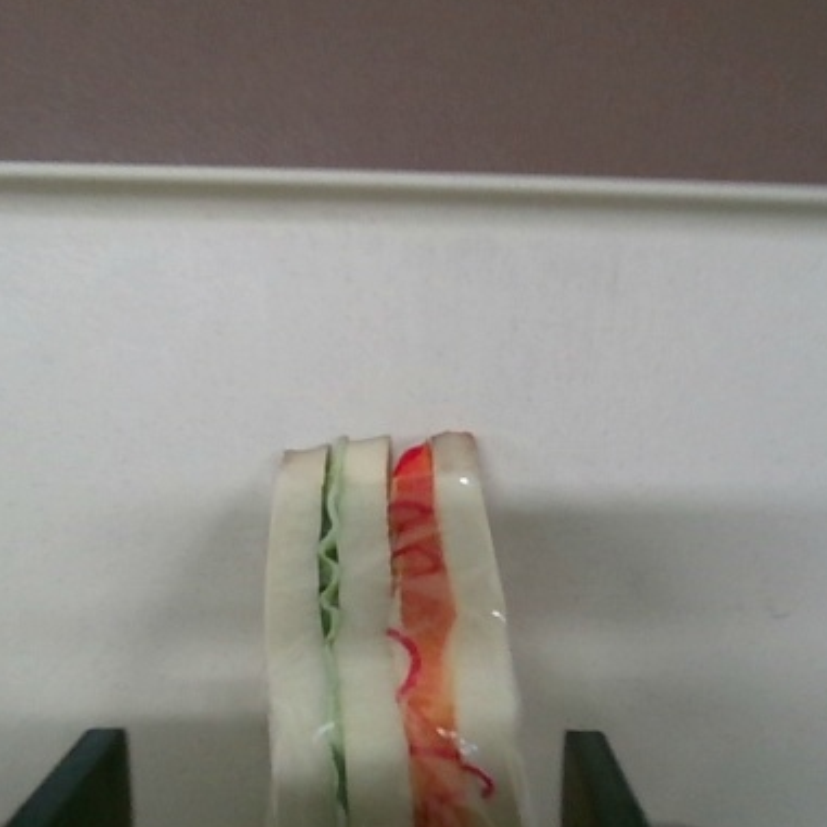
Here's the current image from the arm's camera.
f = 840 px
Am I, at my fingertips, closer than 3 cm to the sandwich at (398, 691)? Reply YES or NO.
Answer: YES.
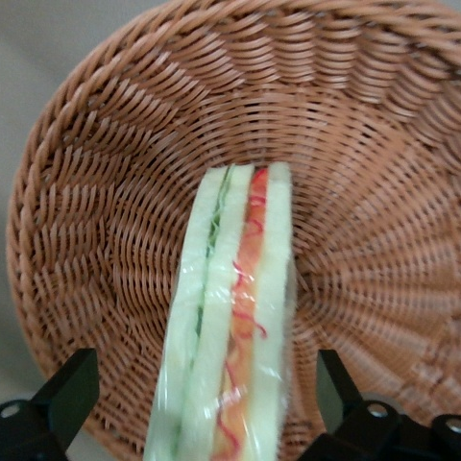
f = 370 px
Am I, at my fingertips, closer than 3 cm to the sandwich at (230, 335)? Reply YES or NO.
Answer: YES.
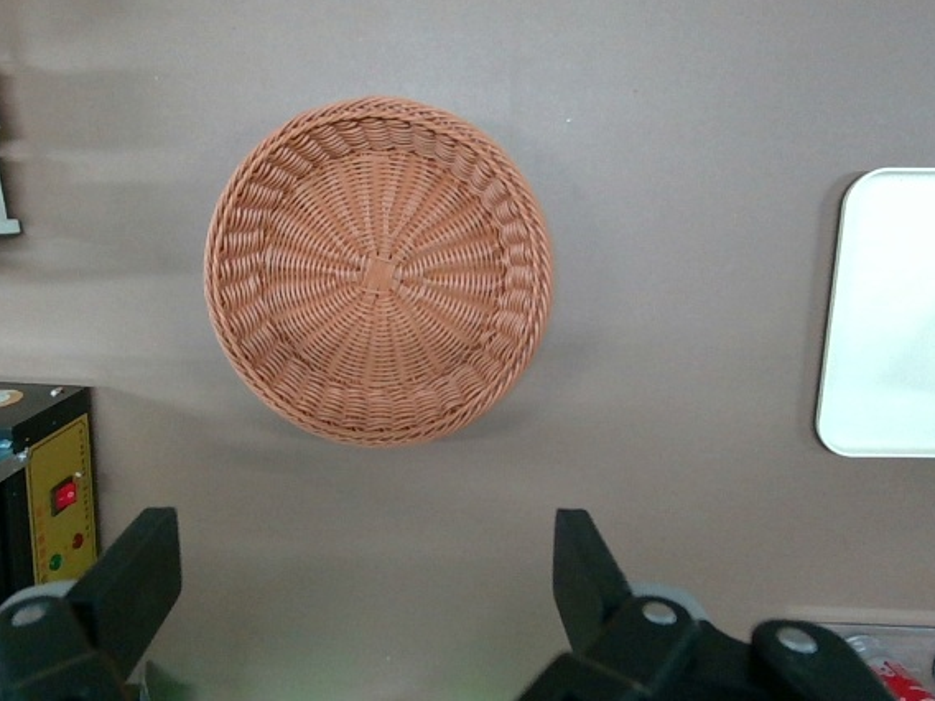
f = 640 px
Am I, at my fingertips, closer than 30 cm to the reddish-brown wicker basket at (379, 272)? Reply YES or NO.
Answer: NO.
